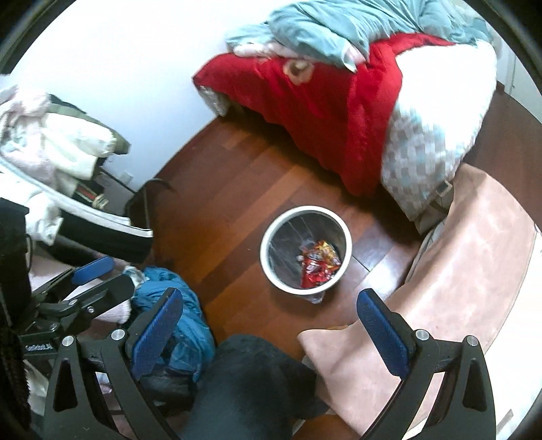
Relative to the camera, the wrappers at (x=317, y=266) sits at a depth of 65.1 cm.
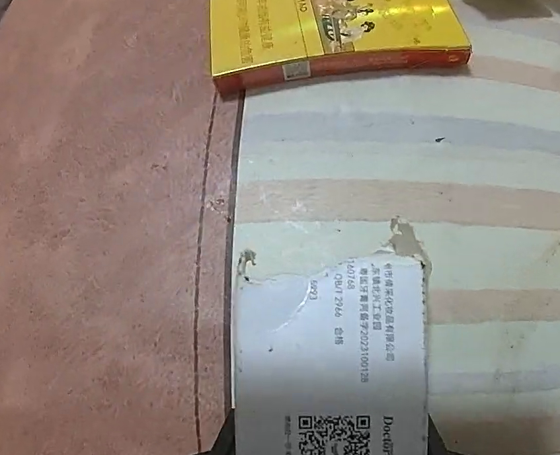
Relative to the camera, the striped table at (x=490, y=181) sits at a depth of 12.9 cm.
